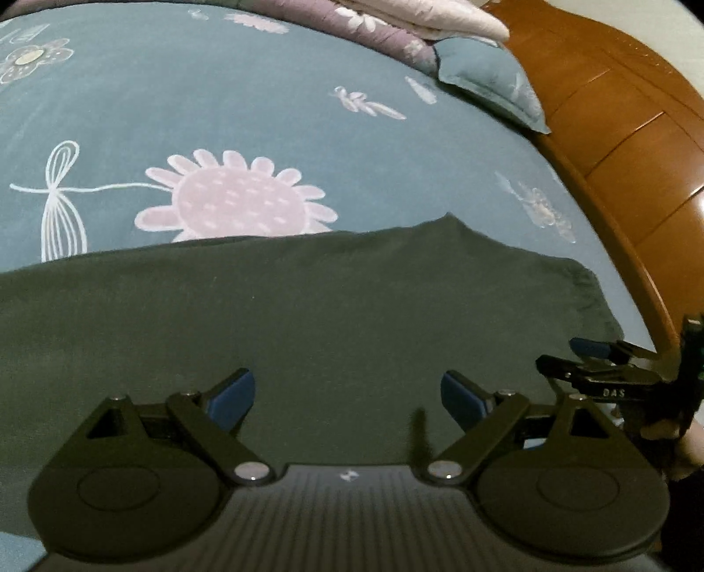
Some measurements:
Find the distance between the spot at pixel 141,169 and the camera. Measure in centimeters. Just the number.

19.6

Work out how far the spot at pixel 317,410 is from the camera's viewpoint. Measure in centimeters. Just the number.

15.8

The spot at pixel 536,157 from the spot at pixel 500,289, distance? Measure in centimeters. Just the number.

76.3

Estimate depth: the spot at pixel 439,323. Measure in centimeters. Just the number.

23.2

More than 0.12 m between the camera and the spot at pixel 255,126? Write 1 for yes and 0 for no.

1

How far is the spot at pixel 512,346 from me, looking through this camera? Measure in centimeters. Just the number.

26.0

